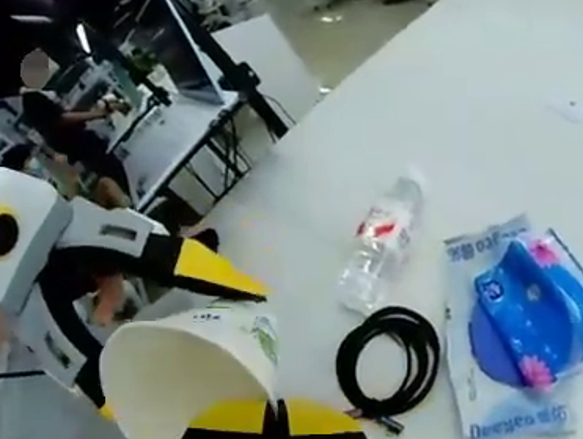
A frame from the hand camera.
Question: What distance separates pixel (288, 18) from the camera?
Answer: approx. 4490 mm

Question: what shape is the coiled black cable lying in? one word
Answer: Circular

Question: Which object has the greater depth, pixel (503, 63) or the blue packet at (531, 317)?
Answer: pixel (503, 63)

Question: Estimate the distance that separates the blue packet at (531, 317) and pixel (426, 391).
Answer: approx. 118 mm

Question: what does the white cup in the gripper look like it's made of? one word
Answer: Paper

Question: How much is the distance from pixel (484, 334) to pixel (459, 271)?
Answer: approx. 74 mm

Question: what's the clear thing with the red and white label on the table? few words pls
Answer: a plastic bottle

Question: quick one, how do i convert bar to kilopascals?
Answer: Multiply the bar value by 100 to get kilopascals.

